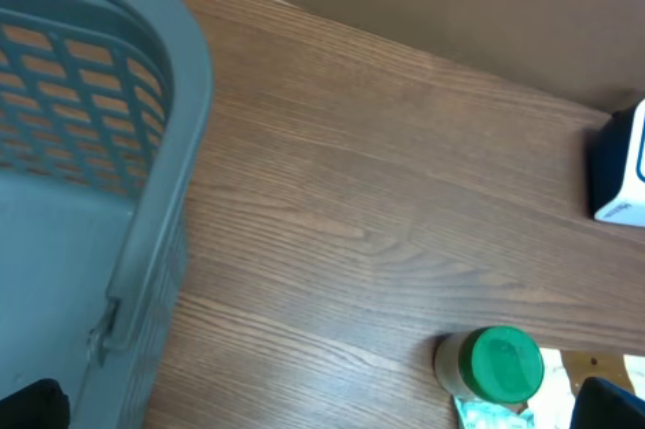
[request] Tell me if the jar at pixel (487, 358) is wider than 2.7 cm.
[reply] Yes.
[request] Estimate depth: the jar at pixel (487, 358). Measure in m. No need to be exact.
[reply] 0.38
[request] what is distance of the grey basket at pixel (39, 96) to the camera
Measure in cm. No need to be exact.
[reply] 29
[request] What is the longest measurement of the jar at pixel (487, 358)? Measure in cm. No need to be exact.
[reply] 10
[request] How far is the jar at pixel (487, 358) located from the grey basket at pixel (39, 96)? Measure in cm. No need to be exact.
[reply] 39
